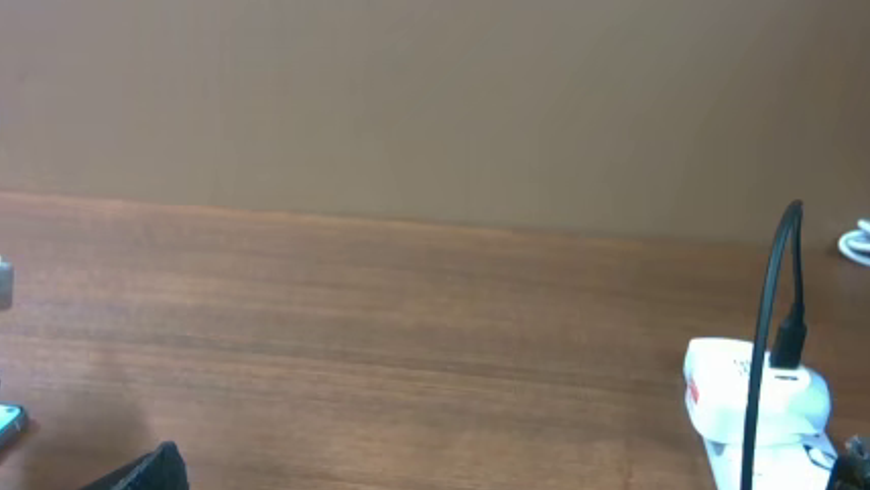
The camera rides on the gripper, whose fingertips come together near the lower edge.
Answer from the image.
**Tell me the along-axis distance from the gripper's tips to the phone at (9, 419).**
About 0.206 m.

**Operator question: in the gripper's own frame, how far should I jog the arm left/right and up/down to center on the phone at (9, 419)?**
Left 0.268 m; down 0.160 m.

